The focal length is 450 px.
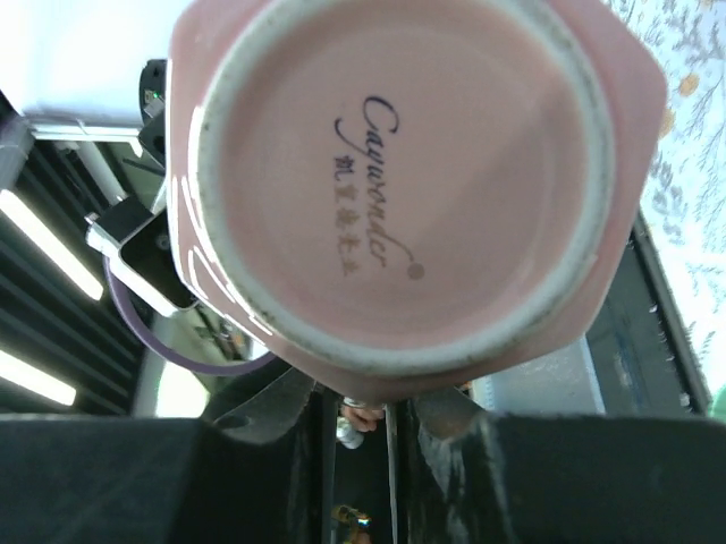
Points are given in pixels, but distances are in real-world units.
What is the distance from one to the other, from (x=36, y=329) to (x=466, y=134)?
11.554 feet

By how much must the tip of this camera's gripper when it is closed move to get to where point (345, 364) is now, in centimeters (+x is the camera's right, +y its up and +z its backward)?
(-0.2, 0.4, 7.2)

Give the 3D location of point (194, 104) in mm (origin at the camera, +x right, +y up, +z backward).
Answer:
(-29, 29, -73)

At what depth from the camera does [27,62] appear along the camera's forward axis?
215.9 centimetres

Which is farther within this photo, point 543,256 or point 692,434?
point 543,256

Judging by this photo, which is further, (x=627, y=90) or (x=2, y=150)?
(x=2, y=150)

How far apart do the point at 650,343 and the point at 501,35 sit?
1.491 ft

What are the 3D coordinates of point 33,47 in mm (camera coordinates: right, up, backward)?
(-1609, 1107, -2118)

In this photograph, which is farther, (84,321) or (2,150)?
(84,321)

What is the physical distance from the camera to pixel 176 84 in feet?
0.251

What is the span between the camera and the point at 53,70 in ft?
7.135

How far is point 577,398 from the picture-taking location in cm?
55.4

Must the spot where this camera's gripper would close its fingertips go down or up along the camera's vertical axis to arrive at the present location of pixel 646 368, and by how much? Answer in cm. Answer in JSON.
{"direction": "down", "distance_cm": 7.2}

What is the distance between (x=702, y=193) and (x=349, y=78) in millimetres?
421

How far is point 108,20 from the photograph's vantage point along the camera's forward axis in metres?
2.058

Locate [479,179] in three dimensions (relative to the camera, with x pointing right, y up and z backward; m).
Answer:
(0.020, 0.017, -0.079)

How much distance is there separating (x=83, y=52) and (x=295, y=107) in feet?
8.819

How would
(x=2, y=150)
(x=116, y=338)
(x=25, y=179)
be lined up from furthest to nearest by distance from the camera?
(x=116, y=338) > (x=25, y=179) > (x=2, y=150)

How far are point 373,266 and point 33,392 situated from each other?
11.706 feet

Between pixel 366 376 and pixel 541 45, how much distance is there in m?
0.063

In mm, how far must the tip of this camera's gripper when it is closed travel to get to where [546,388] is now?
566

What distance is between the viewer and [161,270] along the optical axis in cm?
20.5

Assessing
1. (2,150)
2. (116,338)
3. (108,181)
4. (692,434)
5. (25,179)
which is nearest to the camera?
(692,434)

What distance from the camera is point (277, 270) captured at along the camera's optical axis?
7.8cm

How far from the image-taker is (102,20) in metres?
2.057

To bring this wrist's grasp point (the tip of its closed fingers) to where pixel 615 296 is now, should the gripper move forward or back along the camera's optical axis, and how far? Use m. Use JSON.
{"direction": "forward", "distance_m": 0.338}

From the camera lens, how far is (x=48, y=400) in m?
2.919
